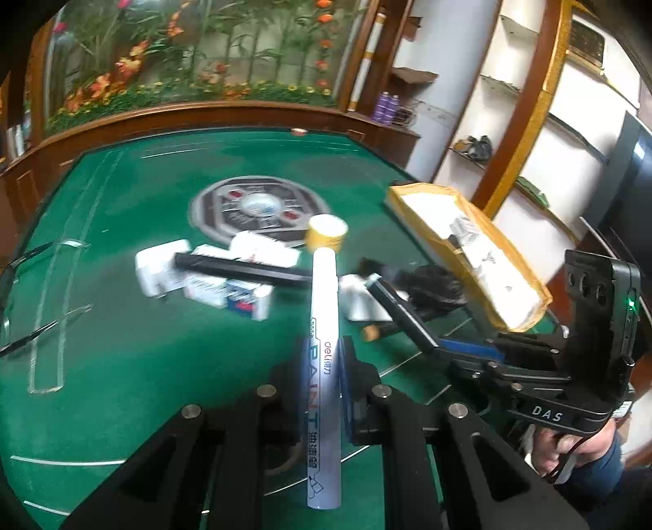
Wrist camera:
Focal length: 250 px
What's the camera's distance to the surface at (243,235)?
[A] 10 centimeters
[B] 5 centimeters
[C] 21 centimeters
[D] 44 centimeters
[C]
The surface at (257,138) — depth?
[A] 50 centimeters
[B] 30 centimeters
[A]
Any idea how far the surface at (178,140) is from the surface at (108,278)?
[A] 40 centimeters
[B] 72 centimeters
[A]
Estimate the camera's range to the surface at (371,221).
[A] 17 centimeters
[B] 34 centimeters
[B]
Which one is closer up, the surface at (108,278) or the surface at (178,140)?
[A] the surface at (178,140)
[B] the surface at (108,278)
[B]
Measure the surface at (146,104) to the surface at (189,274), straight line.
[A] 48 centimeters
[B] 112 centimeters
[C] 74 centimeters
[B]
